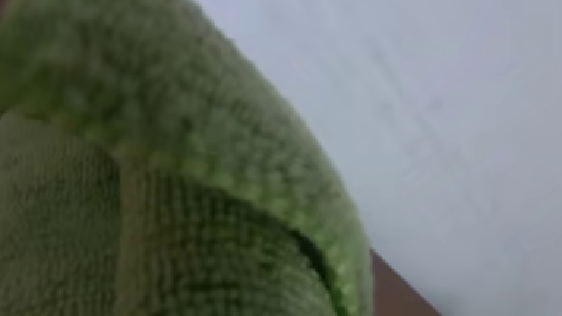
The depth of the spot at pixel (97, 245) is 3.0 inches.
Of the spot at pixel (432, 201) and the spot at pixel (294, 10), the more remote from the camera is the spot at pixel (432, 201).
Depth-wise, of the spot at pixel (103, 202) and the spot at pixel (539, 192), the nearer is the spot at pixel (103, 202).
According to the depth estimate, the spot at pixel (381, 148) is 19.3 inches from the camera.
